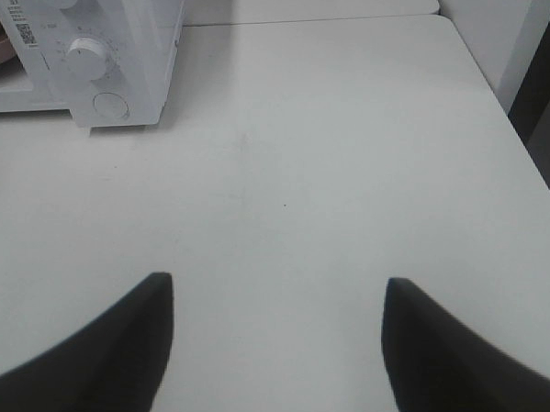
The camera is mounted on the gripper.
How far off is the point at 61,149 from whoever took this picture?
51.7 cm.
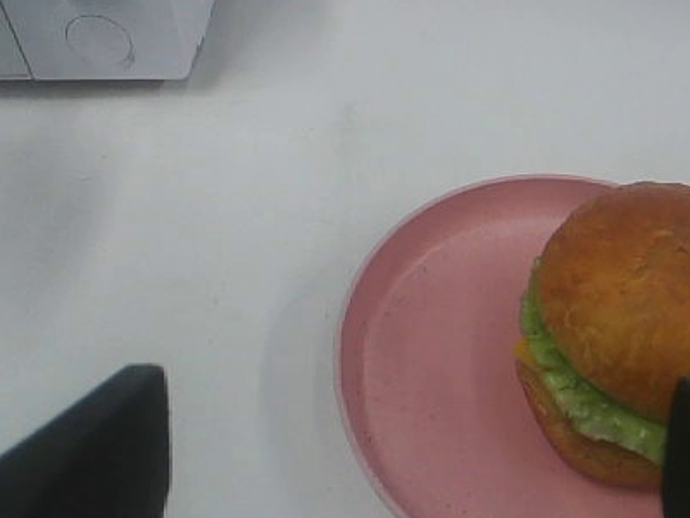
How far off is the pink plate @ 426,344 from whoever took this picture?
40.8 cm.
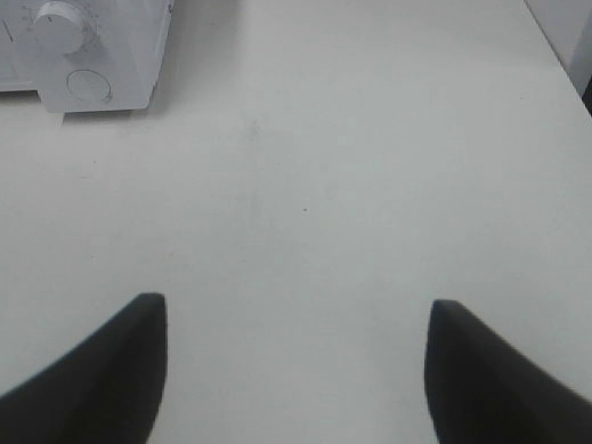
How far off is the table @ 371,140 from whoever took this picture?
49.9 cm.
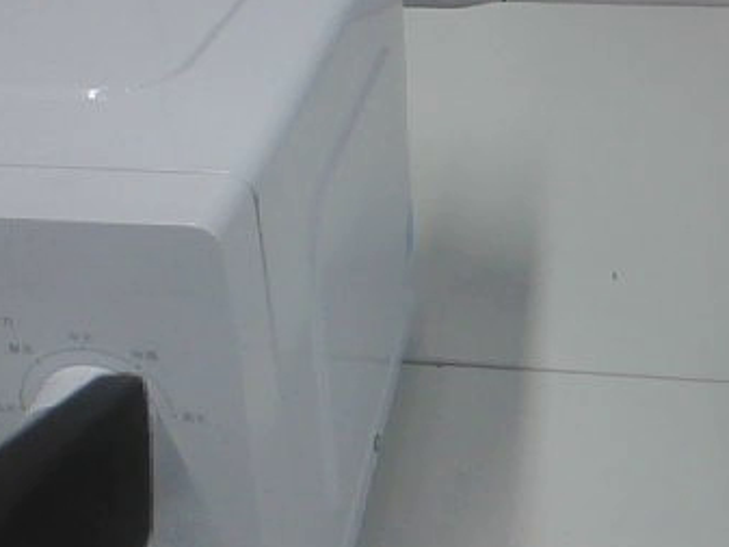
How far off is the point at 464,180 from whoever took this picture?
77.4 cm.
